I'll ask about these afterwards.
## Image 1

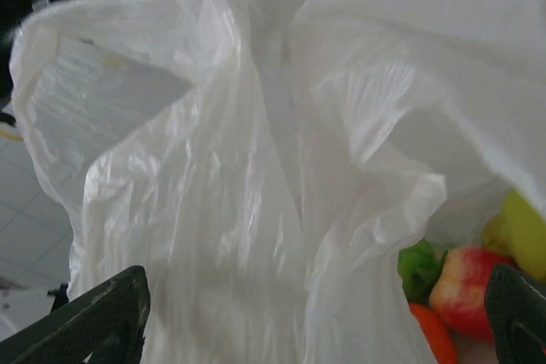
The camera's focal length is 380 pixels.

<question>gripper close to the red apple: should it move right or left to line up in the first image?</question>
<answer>right</answer>
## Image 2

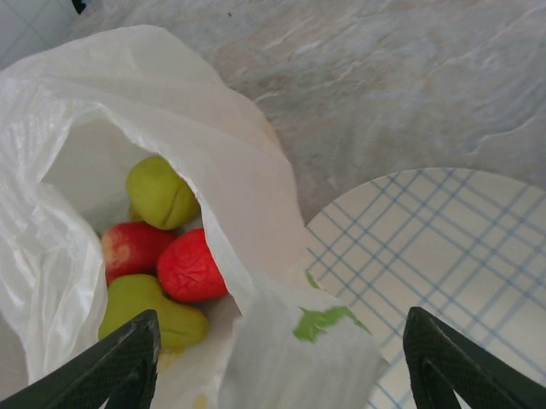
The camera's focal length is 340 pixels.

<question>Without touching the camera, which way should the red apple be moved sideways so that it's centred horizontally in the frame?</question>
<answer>right</answer>
